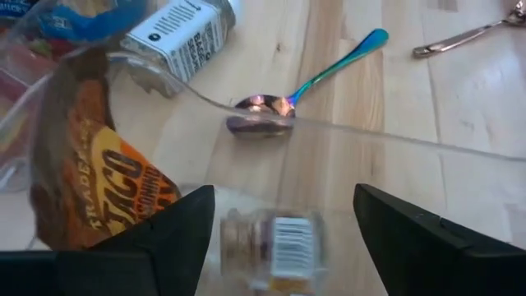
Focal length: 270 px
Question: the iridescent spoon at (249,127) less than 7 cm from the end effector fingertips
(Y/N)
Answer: N

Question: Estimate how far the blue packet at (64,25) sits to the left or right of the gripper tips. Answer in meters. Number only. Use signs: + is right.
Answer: -0.160

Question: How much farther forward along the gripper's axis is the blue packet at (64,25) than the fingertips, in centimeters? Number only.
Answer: 11.9

